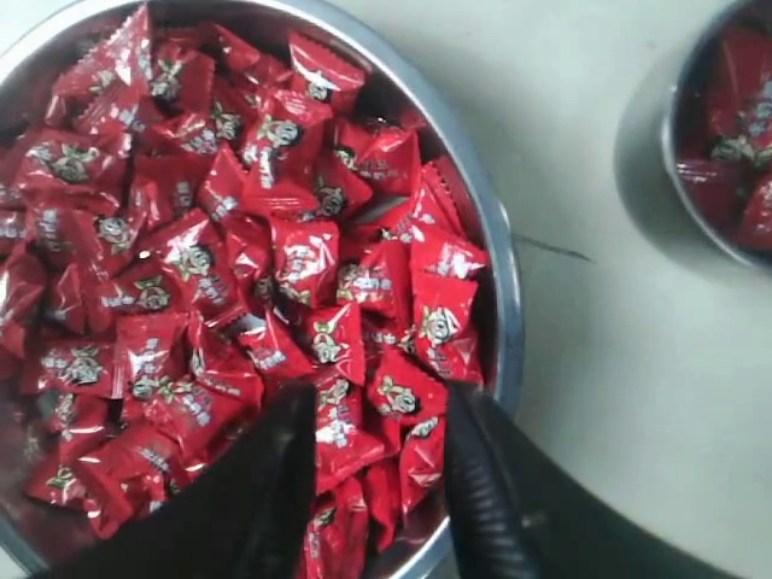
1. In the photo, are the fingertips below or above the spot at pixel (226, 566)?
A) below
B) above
B
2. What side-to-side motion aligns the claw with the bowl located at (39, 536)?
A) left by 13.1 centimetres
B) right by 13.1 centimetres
A
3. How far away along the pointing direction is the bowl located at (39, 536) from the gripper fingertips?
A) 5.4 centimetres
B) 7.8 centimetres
B
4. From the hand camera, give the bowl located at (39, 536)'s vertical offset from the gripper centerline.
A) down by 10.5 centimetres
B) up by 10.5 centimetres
A
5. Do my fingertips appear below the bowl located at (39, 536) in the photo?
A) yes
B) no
B
